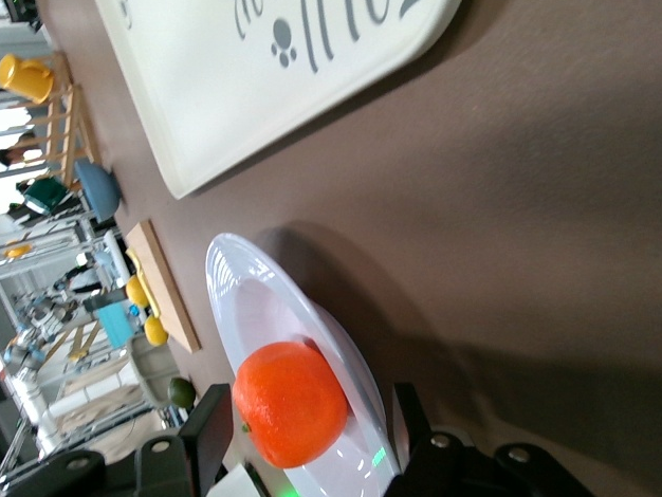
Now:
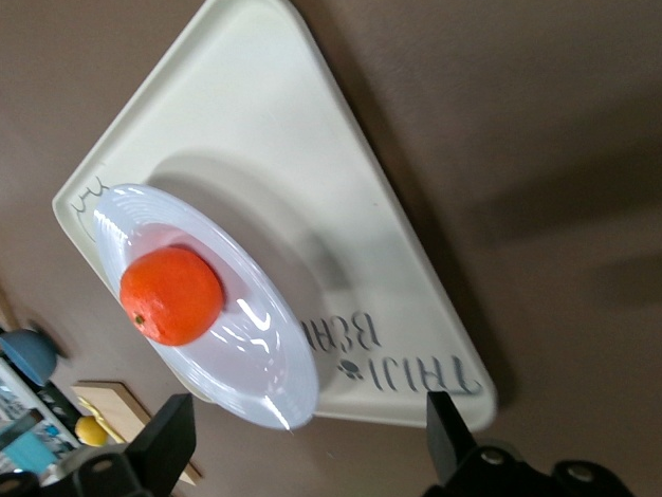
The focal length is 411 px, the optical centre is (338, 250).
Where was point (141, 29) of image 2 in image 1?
out of view
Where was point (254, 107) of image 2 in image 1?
out of view
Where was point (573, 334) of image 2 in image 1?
out of view
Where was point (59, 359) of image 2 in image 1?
[121, 203]
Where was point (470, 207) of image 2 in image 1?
out of view
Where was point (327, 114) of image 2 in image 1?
out of view
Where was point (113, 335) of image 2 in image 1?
[138, 145]
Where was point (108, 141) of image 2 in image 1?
out of view
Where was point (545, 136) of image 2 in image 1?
out of view
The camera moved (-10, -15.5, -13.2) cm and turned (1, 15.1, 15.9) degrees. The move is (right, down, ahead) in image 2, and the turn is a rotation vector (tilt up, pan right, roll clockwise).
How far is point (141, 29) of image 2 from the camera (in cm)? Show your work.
In image 1: out of view, so can't triangulate
Depth by eye: about 23.3 cm
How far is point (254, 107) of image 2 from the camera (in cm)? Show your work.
In image 1: out of view, so can't triangulate
Depth by eye: about 21.1 cm
